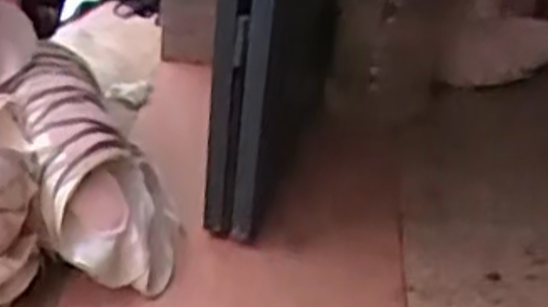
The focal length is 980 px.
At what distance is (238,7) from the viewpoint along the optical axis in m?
1.289

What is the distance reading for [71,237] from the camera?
1431 millimetres

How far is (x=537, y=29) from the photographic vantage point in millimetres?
2600

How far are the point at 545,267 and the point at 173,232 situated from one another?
2.016ft

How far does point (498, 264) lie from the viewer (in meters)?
1.650

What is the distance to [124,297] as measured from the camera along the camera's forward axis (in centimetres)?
145.9

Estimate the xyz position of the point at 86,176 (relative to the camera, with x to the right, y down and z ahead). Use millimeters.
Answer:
(-280, 35, 1443)

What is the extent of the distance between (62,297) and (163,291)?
15.5 cm

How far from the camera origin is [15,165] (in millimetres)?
1319

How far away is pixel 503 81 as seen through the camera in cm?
236.3

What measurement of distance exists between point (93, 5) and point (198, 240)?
1250mm

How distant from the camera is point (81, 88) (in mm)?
1528

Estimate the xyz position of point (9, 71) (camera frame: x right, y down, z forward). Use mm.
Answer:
(-422, -131, 1534)

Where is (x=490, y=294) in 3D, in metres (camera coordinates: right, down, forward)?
(0.342, 0.224, 1.577)

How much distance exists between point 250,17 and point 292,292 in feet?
1.485

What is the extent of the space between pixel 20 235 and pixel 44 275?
0.086m

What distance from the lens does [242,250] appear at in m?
1.655

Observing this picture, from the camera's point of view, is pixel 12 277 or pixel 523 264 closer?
pixel 12 277

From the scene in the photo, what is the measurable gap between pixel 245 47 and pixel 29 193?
1.212 ft

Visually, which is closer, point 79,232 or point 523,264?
point 79,232
